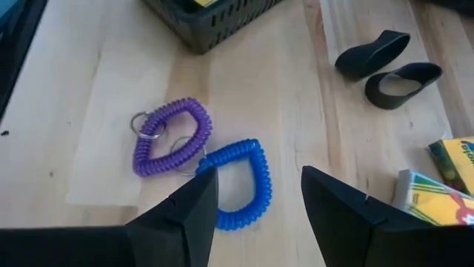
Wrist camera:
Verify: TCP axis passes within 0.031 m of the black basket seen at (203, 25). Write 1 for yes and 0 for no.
0
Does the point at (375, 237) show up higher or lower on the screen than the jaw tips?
lower
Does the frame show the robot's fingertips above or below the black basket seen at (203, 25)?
below
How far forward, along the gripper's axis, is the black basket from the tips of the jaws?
approximately 0.062 m
